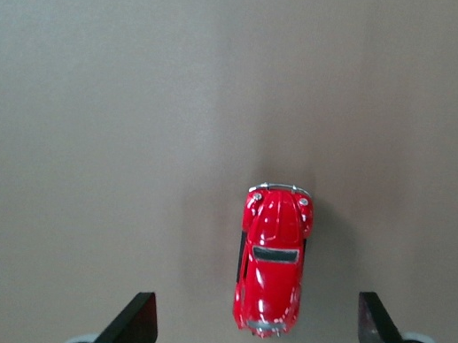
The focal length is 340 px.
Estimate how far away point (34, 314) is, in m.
0.234
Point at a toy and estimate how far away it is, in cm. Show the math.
Position in the image: (273, 259)
Edges: (239, 257), (302, 264)
Span in the image = √((302 − 239)² + (264 − 257)²) = 63 px
True span ≈ 3.8 cm
Distance from the camera = focal length × true span / span in the image = 340 × 3.8 / 63 = 20.5 cm
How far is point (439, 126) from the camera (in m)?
0.229
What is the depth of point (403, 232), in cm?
23.7
